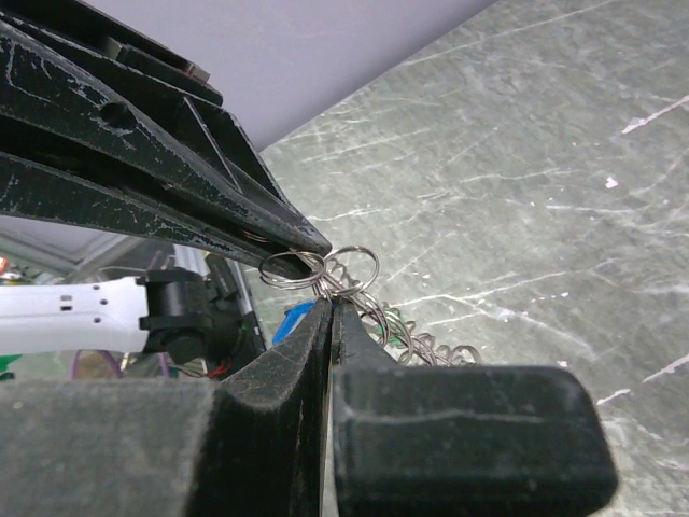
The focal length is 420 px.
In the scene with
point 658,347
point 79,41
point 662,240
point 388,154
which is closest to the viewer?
point 79,41

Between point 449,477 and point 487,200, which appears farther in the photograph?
point 487,200

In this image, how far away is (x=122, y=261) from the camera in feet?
2.286

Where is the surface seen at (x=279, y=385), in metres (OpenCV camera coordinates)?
(-0.013, 0.023, 0.075)

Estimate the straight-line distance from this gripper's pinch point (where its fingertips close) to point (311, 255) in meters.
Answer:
0.021

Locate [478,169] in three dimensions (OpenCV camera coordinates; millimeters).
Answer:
(154, -105, 516)

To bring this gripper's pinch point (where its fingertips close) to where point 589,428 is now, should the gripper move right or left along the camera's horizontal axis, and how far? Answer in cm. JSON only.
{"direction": "right", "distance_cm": 2.2}

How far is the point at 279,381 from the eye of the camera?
77 mm

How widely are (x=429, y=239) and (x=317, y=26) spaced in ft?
1.059

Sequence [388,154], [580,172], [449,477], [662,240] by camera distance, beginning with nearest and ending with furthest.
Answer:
[449,477] → [662,240] → [580,172] → [388,154]

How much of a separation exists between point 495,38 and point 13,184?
615mm

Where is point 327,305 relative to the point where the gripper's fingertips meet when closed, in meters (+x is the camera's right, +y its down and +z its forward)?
(-0.005, -0.001, -0.013)

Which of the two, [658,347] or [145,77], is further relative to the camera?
[658,347]

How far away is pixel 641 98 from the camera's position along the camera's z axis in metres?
0.477

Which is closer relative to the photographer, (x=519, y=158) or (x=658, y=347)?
(x=658, y=347)

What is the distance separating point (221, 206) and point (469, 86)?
1.693 feet

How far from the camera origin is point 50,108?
0.112m

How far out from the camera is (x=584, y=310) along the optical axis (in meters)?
0.418

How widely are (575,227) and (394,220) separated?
0.203 meters

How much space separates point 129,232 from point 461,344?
37.7 centimetres

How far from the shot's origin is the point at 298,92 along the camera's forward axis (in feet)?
2.063

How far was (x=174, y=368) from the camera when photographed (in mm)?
557

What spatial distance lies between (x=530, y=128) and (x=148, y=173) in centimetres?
48.5

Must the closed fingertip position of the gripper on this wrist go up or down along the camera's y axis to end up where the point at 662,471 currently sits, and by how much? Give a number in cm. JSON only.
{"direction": "down", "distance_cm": 16.5}

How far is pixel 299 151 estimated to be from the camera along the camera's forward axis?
0.629 m

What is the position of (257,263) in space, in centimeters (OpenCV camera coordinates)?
(-3.4, 0.3, 15.2)

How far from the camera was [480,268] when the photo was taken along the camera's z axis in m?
0.471
